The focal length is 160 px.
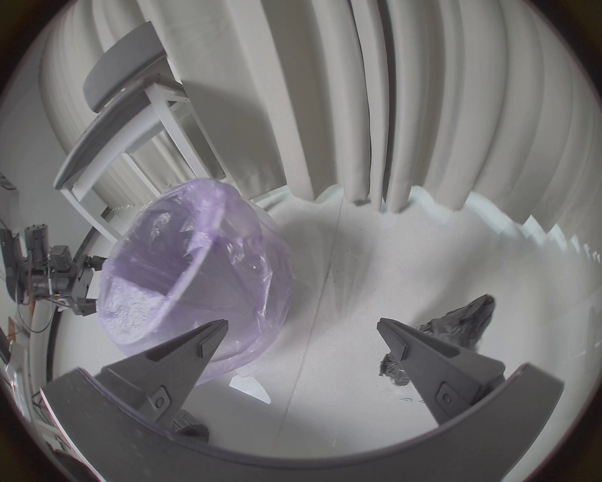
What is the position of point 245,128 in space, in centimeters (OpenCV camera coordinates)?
(-14.1, -29.2, 35.4)

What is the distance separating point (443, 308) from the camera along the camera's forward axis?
0.23 metres

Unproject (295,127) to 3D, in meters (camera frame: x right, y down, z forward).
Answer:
(-0.010, -0.228, 0.285)

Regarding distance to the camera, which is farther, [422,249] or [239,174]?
[239,174]

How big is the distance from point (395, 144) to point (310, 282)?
317 millimetres

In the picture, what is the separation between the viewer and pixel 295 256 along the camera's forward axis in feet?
1.25

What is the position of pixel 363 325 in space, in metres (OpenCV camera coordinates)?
(0.111, 0.150, 0.258)

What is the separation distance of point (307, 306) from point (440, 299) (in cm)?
26.5

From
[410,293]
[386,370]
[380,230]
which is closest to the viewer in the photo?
[386,370]

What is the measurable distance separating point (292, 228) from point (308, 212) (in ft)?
0.21

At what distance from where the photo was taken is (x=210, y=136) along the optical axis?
1.110ft

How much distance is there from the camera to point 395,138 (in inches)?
9.17

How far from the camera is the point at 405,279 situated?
0.28 m

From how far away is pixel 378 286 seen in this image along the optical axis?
11.52 inches

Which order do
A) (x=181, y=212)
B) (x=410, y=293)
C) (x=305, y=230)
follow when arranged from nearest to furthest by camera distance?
(x=181, y=212)
(x=410, y=293)
(x=305, y=230)

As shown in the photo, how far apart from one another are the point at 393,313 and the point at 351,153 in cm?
31.9

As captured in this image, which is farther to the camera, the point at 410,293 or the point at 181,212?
the point at 410,293

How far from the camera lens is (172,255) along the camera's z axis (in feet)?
0.76

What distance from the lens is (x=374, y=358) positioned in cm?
22.0

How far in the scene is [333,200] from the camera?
454 millimetres

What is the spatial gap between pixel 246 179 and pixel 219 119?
0.631 ft

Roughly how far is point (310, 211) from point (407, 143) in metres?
0.29

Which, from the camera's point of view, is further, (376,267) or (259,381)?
(376,267)
